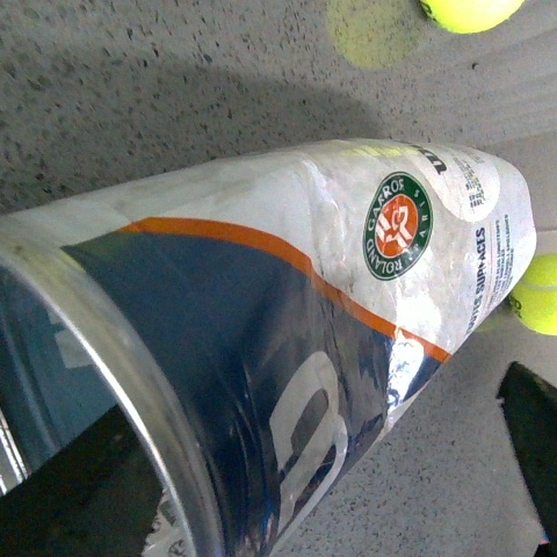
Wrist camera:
Query: If I nudge the tennis ball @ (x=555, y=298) horizontally to increase its separation from the gripper, does it move left or right?
Result: right
Query: Is there more horizontal room between the tennis ball and the left edge of the photo than between it and the right edge?
Result: yes
